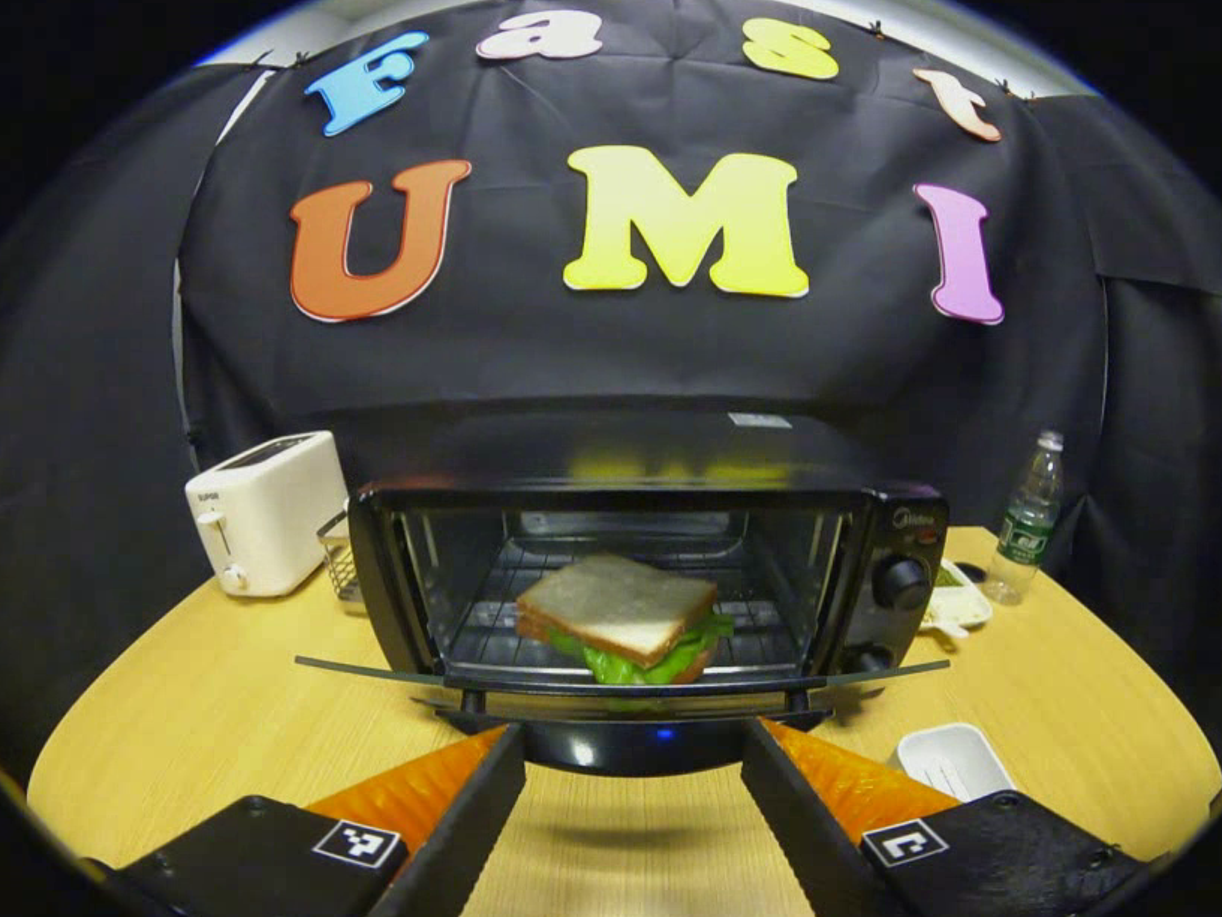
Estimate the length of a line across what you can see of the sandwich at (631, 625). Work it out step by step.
Physical size ≈ 12.6 cm
Edges: (522, 595), (713, 648)
Size in pixels = √((713 - 522)² + (648 - 595)²) = 198 px
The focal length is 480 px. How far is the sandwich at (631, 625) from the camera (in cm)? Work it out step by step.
Depth = focal length · physical size / size in pixels = 480 · 12.6 / 198 = 30.5 cm
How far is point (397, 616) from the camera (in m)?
0.258
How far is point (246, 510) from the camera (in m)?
0.357
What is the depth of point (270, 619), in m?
0.379
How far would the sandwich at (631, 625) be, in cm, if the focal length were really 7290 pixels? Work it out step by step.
Depth = focal length · physical size / size in pixels = 7290 · 12.6 / 198 = 463.9 cm
